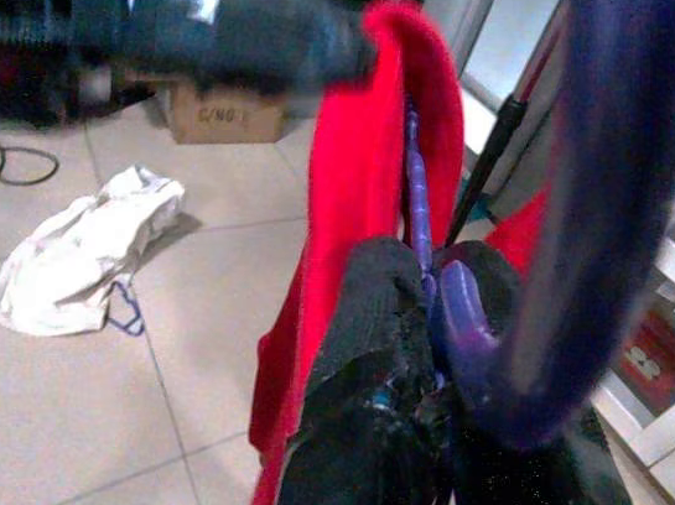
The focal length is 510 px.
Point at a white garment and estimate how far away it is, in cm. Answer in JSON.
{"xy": [55, 279], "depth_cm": 95.1}
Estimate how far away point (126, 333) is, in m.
0.961
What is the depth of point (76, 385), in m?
0.865
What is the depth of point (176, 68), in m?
0.110
